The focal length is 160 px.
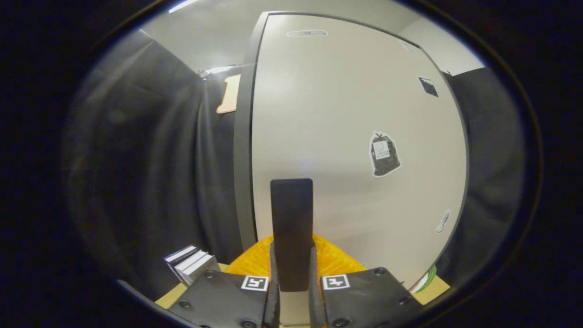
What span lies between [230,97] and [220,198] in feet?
1.720

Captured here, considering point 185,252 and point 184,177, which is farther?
point 184,177

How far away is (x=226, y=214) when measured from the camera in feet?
2.099

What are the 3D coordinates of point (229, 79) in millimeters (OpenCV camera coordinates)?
(-312, -488, 641)

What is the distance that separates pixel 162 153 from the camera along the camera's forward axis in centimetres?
50.4

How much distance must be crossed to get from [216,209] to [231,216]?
0.262ft

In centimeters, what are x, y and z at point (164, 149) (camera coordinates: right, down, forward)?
(-54.7, -8.2, 51.7)

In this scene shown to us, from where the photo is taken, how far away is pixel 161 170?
50.1cm

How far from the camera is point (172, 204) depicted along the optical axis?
52.9 cm

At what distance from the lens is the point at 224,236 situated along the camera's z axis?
25.21 inches

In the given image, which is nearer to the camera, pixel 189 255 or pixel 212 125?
pixel 189 255

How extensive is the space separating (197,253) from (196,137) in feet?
1.948

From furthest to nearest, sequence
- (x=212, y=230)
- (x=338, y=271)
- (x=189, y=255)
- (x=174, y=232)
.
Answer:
(x=212, y=230), (x=174, y=232), (x=189, y=255), (x=338, y=271)

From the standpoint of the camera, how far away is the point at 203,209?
64.8 centimetres

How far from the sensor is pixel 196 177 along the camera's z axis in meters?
0.659

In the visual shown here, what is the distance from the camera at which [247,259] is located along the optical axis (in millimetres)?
85

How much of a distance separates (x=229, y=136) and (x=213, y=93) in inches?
12.47
